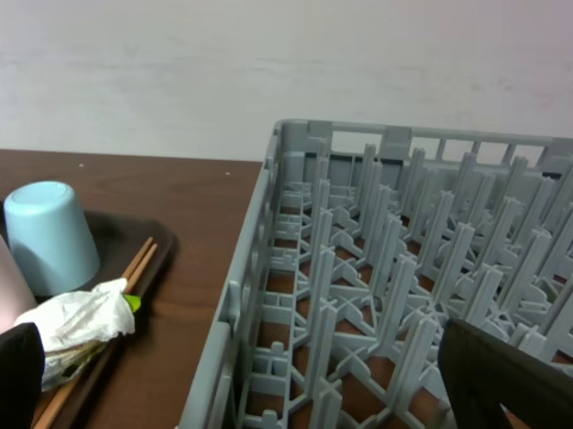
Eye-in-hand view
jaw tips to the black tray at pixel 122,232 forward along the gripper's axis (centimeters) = 31
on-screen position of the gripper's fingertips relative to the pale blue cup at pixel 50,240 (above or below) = below
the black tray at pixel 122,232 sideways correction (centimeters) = left 13
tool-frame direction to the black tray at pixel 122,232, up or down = down
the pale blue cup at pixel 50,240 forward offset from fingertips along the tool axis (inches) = 8
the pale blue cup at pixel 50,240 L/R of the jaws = left
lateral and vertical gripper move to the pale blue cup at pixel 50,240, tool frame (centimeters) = left 16 / down 8
